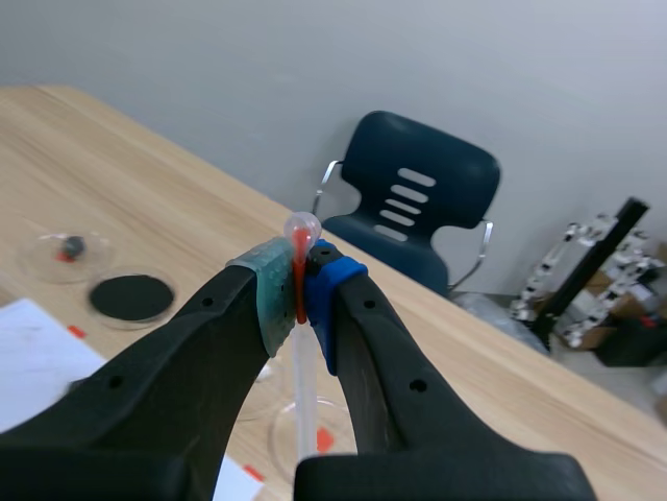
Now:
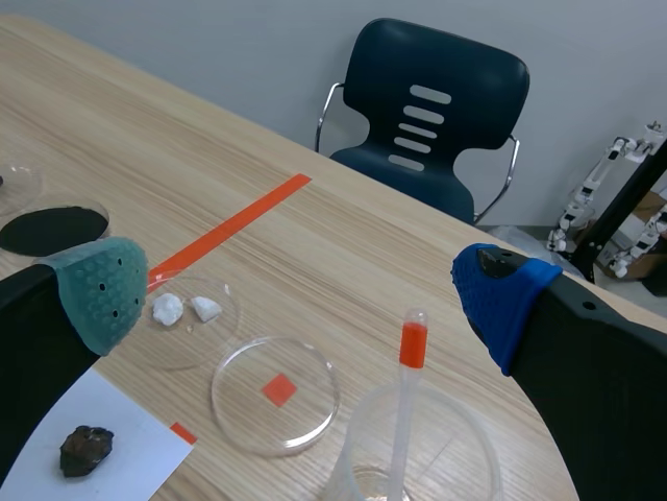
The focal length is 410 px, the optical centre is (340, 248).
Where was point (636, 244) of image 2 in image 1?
[587, 318]
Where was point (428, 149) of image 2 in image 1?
[412, 223]
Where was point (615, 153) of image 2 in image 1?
[569, 237]
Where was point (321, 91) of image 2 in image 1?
[318, 164]
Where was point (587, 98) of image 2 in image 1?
[547, 188]
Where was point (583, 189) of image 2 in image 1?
[542, 265]
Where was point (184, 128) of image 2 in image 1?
[222, 206]
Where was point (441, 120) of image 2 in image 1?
[425, 199]
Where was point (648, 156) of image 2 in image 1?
[598, 241]
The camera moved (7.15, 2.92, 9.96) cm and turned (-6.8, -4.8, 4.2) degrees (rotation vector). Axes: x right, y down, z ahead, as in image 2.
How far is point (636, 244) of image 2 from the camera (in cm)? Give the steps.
Match in image 1: (587, 318)
Lens distortion: small
Without the rotation = (587, 318) rotated by (6.8, 4.8, -4.2) degrees = (636, 251)
Parallax in y = 251 - 244 = 7 px, too small to triangulate
Estimated depth ≈ 159.8 cm
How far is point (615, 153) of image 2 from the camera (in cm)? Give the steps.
Match in image 1: (569, 237)
Lens distortion: small
Without the rotation = (569, 237) rotated by (6.8, 4.8, -4.2) degrees = (616, 167)
Parallax in y = 167 - 153 = 14 px
Pixels from centre = 167 - 248 = -81 px
Depth = (focal length * move down - pixels from centre * move ahead) / parallax = (410 * 2.92 - (-81) * 9.96) / 14 = (1197.2 - (-806.76)) / 14 = 2003.96 / 14 = 143.1 cm
